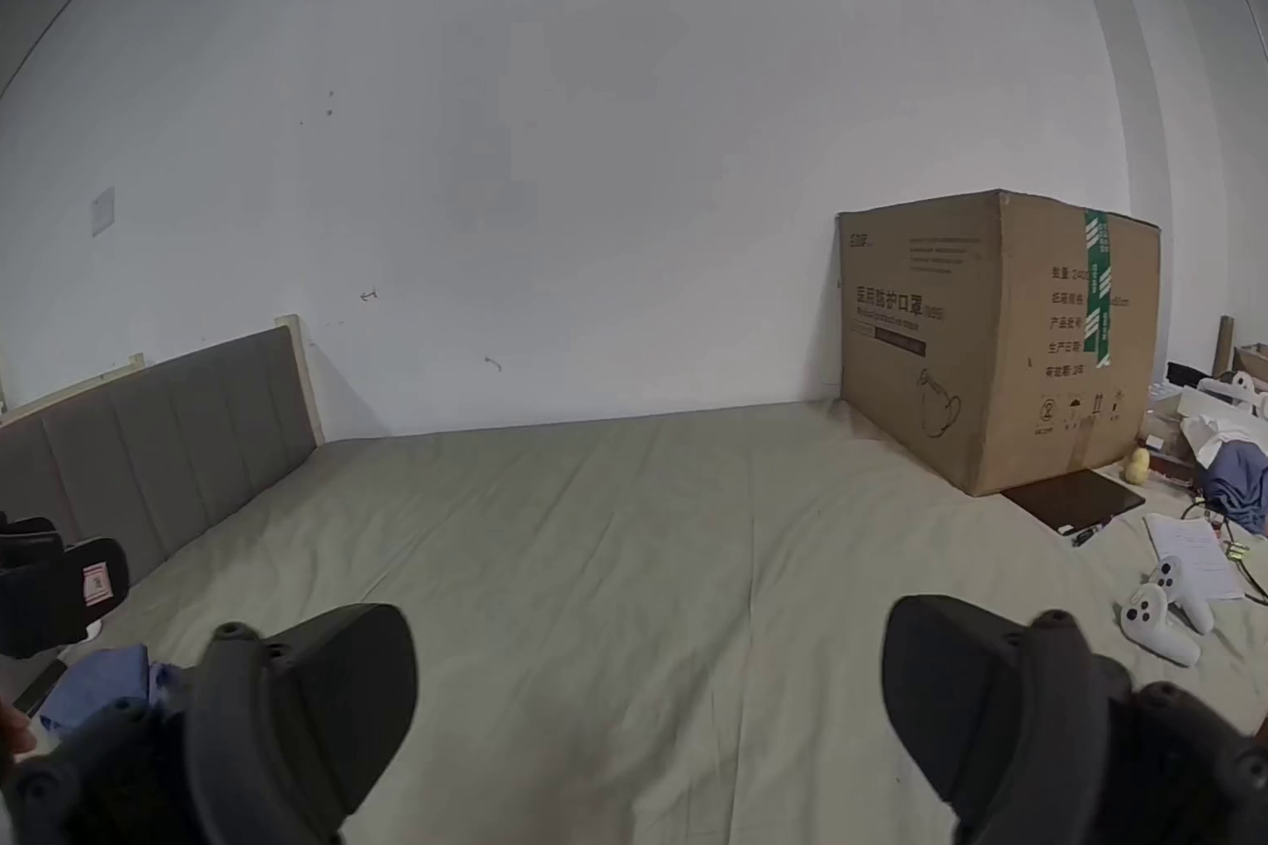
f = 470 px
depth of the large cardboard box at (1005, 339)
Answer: The large cardboard box at (1005, 339) sits about 57.2 cm away.
